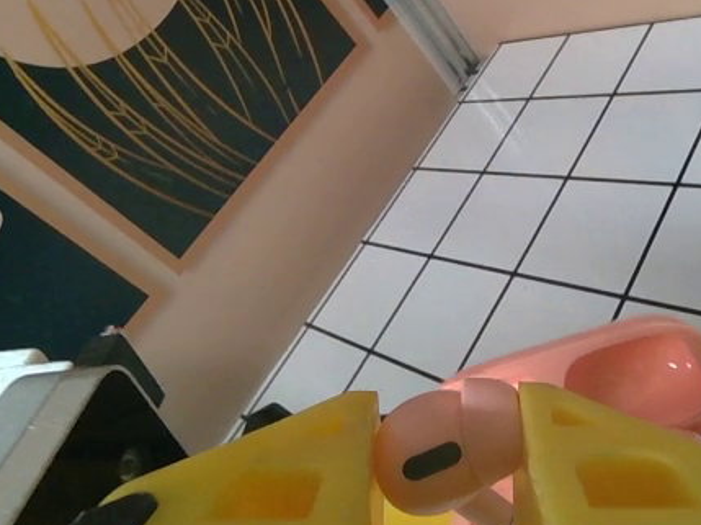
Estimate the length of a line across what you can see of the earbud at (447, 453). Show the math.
True size ≈ 1.5 cm
Edge pixels: (439, 512), (457, 389)
Size in the image = √((457 - 439)² + (512 - 389)²) = 124 px
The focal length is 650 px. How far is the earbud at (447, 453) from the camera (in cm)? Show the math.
Distance from the camera = focal length × true size / size in the image = 650 × 1.5 / 124 = 7.9 cm
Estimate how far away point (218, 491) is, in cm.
6.7
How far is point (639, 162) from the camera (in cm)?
51.7
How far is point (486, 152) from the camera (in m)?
0.647
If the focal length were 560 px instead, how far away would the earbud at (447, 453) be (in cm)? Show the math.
Distance from the camera = focal length × true size / size in the image = 560 × 1.5 / 124 = 6.8 cm
